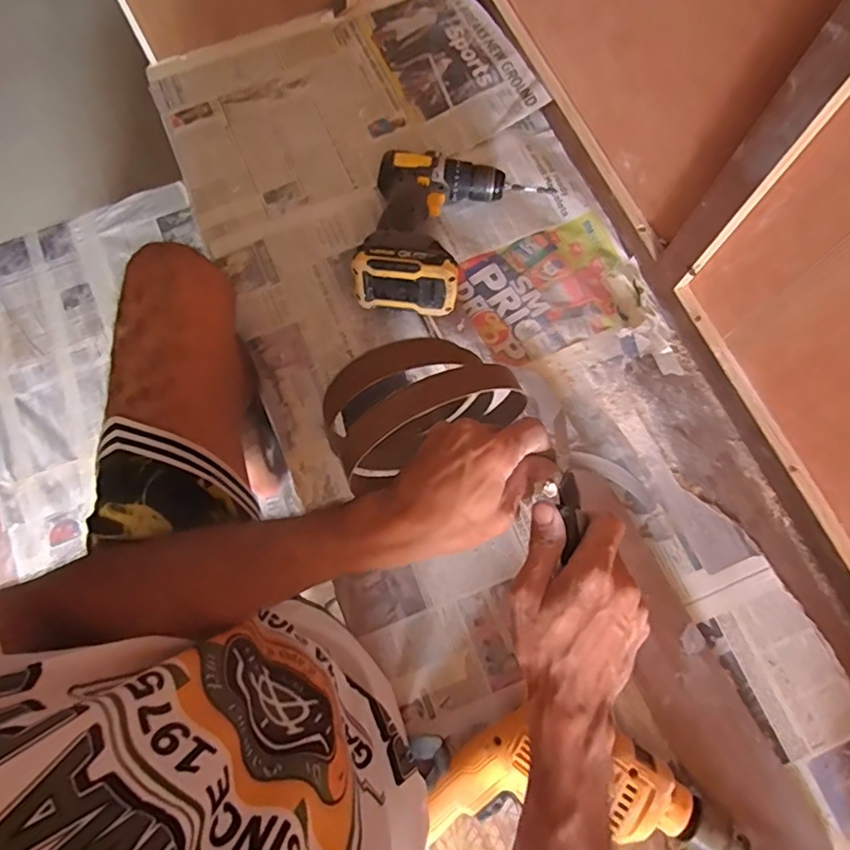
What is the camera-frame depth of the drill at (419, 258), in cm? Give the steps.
Opposite edges: (393, 150), (548, 194)
Physical size across the line of sight ≈ 19.5 cm
Size in the image = √((548 - 393)² + (194 - 150)²) = 161 px
Focal length ≈ 540 px
Distance = focal length · physical size / size in the image = 540 · 19.5 / 161 = 65.4 cm
